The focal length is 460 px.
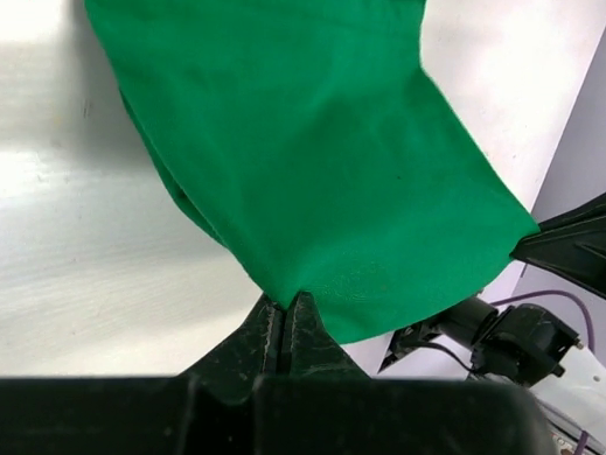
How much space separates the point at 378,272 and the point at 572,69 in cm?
52.9

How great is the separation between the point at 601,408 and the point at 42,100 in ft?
1.79

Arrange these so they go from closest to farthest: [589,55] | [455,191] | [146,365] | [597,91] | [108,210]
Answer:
[108,210] → [455,191] → [146,365] → [589,55] → [597,91]

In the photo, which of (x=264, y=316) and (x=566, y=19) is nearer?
(x=264, y=316)

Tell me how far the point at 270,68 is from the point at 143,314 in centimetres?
15.5

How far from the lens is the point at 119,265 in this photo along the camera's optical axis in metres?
0.24

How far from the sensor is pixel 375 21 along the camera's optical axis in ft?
0.92

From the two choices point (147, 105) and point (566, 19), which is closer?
point (147, 105)

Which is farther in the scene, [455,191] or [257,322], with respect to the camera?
[455,191]

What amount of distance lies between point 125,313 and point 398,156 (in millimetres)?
177

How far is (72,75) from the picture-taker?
0.619 ft

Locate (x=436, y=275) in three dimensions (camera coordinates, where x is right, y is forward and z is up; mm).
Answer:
(67, 229, -24)

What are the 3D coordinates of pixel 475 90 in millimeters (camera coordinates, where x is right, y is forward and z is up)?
(159, 426, 126)

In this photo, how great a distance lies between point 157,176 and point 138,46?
0.07 meters

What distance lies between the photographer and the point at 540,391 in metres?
0.48

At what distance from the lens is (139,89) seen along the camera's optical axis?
0.20 metres

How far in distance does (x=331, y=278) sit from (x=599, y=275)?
0.690 ft

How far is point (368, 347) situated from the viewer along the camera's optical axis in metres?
0.50

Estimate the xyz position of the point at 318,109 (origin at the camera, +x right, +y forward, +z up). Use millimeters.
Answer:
(9, 266, 68)

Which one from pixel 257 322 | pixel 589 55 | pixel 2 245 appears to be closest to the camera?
pixel 257 322

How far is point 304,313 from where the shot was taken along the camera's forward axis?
0.12 m

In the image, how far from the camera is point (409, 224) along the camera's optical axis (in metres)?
0.23

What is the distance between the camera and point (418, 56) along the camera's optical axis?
0.32 metres
